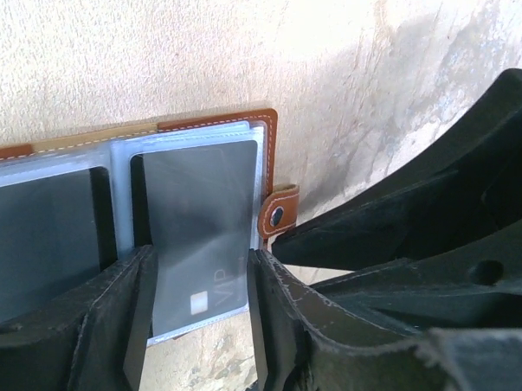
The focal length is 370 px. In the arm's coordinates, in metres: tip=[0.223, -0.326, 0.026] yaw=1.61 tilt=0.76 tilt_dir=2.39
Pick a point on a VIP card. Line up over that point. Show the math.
VIP card: pixel (198, 200)
Where the gripper would land: (184, 243)
Gap right in the picture ≈ 0.007 m
Gap up in the picture ≈ 0.019 m
Picture right, in the arm's axes = (cos(yaw), sin(yaw)) = (cos(1.61), sin(1.61)) = (-0.039, 0.999)
Picture up, in the arm's axes = (-sin(yaw), cos(yaw)) = (-0.999, -0.039)
Move = gap right * picture right + gap up * picture up = 0.007 * (-0.039, 0.999) + 0.019 * (-0.999, -0.039) = (-0.019, 0.006) m
Target = tip + move = (0.223, -0.326) + (-0.019, 0.006) = (0.204, -0.320) m
Length of the move = sqrt((-0.019)^2 + 0.006^2) = 0.01992 m
Lined up to begin with (within 0.02 m)? 0.01992 < 0.02, so yes
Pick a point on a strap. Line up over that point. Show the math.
Strap: pixel (276, 213)
Where the gripper would land: (184, 243)
Gap right in the picture ≈ 0.051 m
Gap up in the picture ≈ 0.003 m
Picture right, in the arm's axes = (cos(yaw), sin(yaw)) = (cos(1.61), sin(1.61)) = (-0.039, 0.999)
Picture up, in the arm's axes = (-sin(yaw), cos(yaw)) = (-0.999, -0.039)
Move = gap right * picture right + gap up * picture up = 0.051 * (-0.039, 0.999) + 0.003 * (-0.999, -0.039) = (-0.005, 0.051) m
Target = tip + move = (0.223, -0.326) + (-0.005, 0.051) = (0.218, -0.275) m
Length of the move = sqrt((-0.005)^2 + 0.051^2) = 0.051 m
Lined up to begin with (within 0.02 m)? 0.051 >= 0.02, so no
